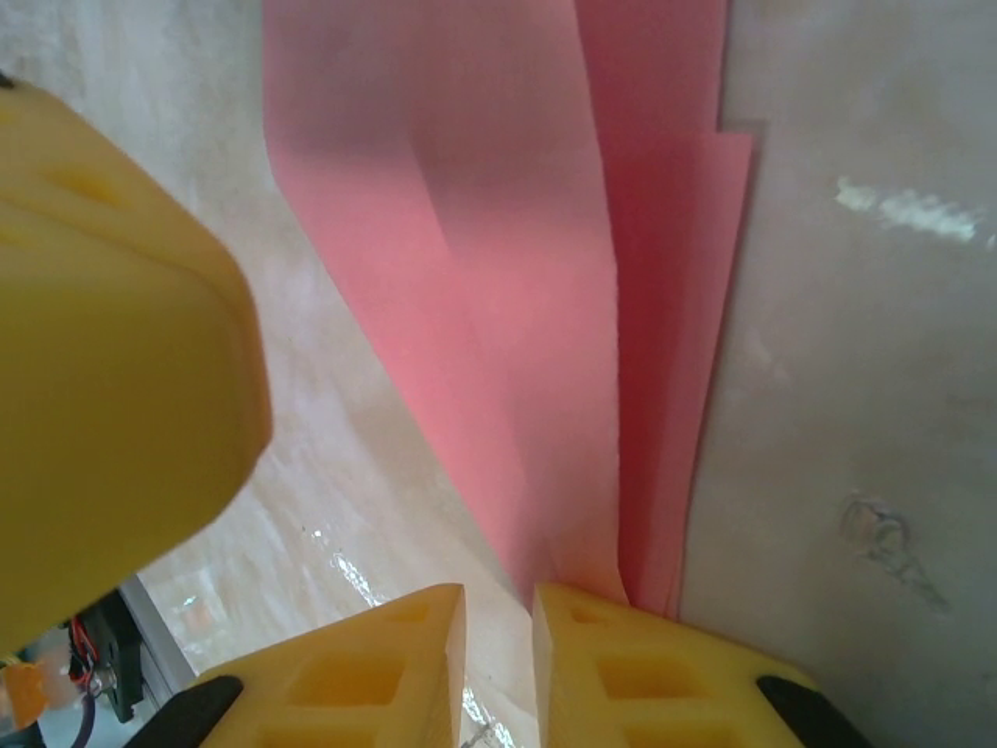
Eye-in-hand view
Along the gripper's pointing direction, how far is the fingertip plane from the pink-red paper located at (x=452, y=139)? Measure in inches. A rough figure will do.
=> About 1 inch, forward only.
